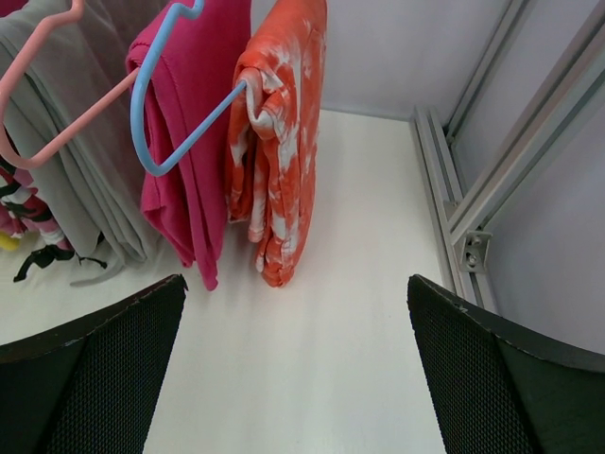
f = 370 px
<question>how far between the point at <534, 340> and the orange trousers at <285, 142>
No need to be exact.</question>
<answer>0.22 metres</answer>
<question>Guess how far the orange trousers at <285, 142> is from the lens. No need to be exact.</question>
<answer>0.28 metres</answer>
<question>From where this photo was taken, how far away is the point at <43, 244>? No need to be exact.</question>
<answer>0.45 metres</answer>
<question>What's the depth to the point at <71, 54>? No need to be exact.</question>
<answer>0.26 metres</answer>
